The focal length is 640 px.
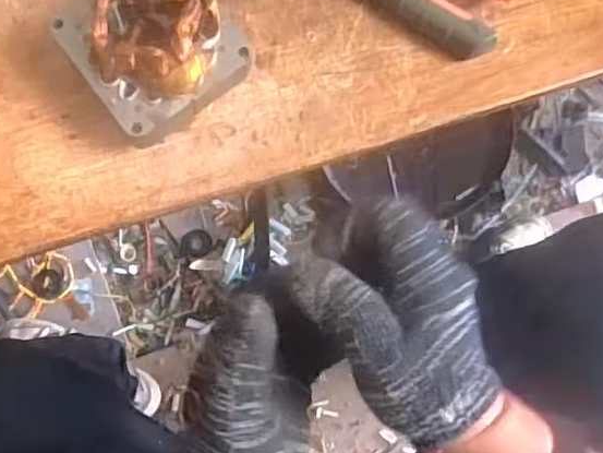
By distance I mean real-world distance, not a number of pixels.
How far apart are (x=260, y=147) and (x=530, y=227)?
0.77m

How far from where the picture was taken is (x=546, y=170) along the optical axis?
116.0 centimetres

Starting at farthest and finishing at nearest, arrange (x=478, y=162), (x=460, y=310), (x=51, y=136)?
(x=478, y=162)
(x=51, y=136)
(x=460, y=310)

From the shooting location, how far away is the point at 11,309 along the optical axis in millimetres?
1011

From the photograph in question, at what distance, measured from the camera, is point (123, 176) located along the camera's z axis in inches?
14.36

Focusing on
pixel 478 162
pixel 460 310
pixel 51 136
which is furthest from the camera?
pixel 478 162

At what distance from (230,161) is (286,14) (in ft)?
0.31

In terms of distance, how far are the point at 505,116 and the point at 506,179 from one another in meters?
0.13

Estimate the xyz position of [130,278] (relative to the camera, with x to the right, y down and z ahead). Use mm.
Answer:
(-297, 92, 1071)

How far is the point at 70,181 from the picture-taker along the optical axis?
36.2cm

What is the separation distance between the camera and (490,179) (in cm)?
109.6

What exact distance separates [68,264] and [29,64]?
735 mm

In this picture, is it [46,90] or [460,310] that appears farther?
[46,90]

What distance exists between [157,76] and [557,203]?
96.8cm

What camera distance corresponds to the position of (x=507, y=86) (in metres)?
0.39

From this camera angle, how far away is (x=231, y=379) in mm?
303

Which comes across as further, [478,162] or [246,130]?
[478,162]

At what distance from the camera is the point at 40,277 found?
104.0 centimetres

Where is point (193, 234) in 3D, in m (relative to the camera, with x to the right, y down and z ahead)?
(-0.189, 0.016, 1.094)

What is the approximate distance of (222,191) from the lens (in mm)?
368

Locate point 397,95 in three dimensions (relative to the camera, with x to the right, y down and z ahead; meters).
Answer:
(0.054, -0.074, 0.384)

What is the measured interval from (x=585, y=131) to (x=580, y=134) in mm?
10

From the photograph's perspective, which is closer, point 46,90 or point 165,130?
point 165,130
